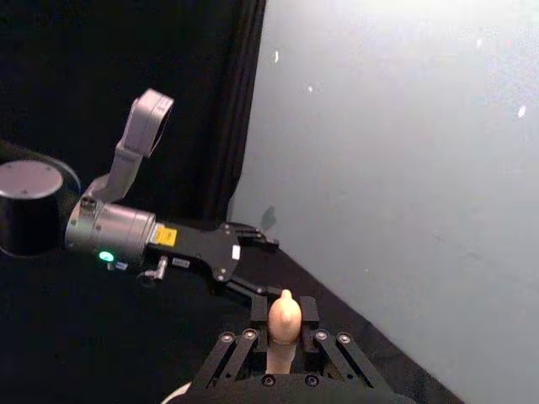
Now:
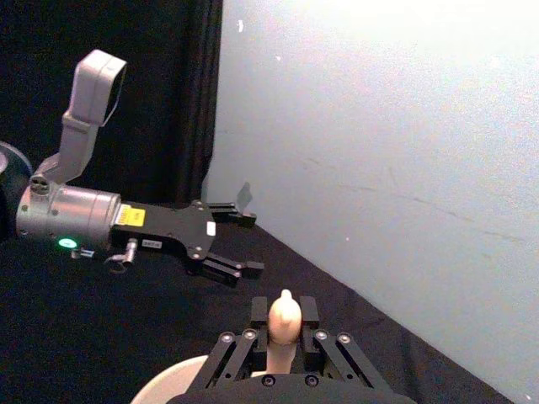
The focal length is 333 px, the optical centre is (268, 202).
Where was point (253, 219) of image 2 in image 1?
[276, 245]
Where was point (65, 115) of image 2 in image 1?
[118, 146]
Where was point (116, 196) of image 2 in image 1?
[152, 216]
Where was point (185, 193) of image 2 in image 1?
[212, 212]
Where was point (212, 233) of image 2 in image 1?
[237, 257]
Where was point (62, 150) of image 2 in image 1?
[112, 174]
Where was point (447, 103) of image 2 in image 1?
[473, 146]
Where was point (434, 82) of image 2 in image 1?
[460, 125]
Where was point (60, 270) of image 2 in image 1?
[93, 279]
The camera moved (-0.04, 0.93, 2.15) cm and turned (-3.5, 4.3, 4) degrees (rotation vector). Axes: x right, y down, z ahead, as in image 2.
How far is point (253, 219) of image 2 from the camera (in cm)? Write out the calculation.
Match in image 1: (276, 245)
Lens distortion: small
Without the rotation = (276, 245) rotated by (3.5, -4.3, -4) degrees = (253, 225)
Parallax in y = 225 - 219 = 6 px, too small to triangulate
Depth ≈ 38.4 cm
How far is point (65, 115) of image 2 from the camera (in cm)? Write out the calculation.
Match in image 1: (118, 146)
Lens distortion: small
Without the rotation = (118, 146) rotated by (3.5, -4.3, -4) degrees = (80, 134)
Parallax in y = 134 - 115 = 19 px
Pixels from centre = 134 - 202 = -68 px
Depth = (focal length × move down - pixels from centre × move ahead) / parallax = (333 × 0.93 - (-68) × 2.15) / 19 = (309.69 - (-146.2)) / 19 = 455.89 / 19 = 24.0 cm
